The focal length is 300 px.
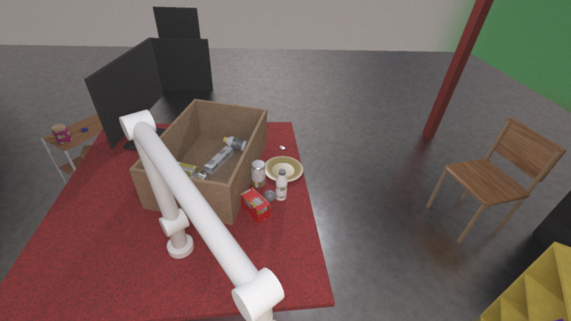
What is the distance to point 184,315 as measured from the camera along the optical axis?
951 mm

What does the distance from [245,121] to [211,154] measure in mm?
248

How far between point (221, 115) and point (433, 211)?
6.584 feet

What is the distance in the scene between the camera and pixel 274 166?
5.053 feet

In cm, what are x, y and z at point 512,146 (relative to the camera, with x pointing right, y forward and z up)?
(167.9, 221.4, 10.1)

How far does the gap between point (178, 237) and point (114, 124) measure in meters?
0.67

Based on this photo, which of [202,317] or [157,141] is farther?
[202,317]

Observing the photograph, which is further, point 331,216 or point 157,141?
point 331,216

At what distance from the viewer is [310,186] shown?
9.002 feet

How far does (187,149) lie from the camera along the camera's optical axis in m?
1.59

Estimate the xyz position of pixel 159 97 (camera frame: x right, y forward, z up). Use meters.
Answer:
(-0.738, 1.758, 0.372)

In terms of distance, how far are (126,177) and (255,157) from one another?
0.62 metres

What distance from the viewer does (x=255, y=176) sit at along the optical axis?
1.37m

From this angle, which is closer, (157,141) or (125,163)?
(157,141)

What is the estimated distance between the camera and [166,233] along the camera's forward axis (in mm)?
1014

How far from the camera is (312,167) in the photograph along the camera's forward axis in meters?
2.97

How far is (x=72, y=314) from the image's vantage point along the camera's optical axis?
36.84 inches

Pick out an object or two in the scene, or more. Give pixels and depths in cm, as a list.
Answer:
- plate (285, 164): 156.1 cm
- can (258, 173): 135.7 cm
- bottle (235, 142): 155.6 cm
- box (255, 205): 122.6 cm
